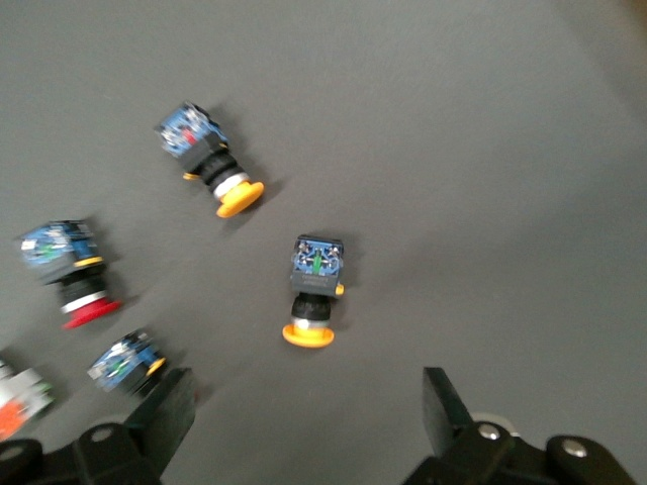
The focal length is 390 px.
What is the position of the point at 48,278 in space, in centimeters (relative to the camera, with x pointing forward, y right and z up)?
(28.5, -20.5, -2.5)

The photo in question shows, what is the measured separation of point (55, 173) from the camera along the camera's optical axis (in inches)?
11.92

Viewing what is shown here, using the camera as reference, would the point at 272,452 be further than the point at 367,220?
Yes

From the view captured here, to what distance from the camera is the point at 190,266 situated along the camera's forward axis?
31.1cm

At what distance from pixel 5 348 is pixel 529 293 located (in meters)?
0.43

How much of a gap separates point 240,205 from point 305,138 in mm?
71

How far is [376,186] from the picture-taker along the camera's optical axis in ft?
0.98

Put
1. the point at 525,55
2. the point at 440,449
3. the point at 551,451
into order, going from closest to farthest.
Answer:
the point at 551,451 < the point at 440,449 < the point at 525,55

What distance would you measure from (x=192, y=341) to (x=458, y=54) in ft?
0.99

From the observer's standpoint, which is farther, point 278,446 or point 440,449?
point 278,446

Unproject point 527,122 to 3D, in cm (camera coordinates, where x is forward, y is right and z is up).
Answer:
(28.7, 14.9, 9.0)

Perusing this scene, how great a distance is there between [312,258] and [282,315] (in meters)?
0.07

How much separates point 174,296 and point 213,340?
0.156 feet

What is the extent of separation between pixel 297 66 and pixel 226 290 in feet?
0.59

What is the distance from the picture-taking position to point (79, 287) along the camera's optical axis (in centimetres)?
28.9

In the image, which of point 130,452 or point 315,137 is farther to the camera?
point 315,137

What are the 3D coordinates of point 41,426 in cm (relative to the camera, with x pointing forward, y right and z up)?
(33.5, -24.6, -15.8)

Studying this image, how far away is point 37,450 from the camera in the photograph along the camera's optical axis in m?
0.10

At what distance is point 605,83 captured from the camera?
0.923 feet

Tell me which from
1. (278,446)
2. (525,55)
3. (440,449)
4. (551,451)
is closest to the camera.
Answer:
(551,451)

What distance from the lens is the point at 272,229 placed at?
0.30m

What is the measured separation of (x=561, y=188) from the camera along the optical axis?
0.29m

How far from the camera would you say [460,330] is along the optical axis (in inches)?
12.30
